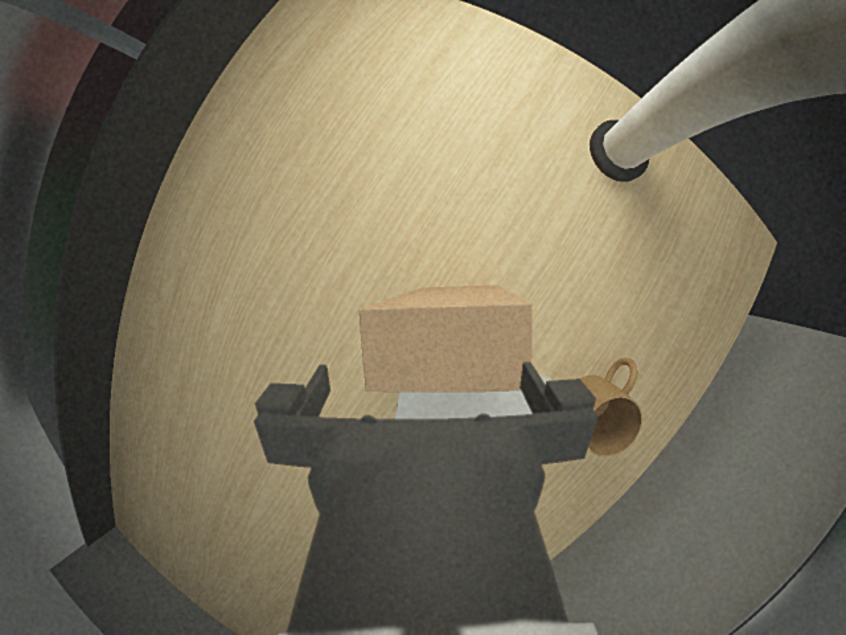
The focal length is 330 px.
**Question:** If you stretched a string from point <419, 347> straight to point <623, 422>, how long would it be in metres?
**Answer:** 0.343 metres

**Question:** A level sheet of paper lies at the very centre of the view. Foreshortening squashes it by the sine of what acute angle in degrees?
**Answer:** 79°

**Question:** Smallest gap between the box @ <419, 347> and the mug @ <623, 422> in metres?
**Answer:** 0.136 metres

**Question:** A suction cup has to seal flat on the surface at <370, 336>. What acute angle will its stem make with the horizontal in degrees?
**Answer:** 90°

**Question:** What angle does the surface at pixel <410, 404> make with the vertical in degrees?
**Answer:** 90°

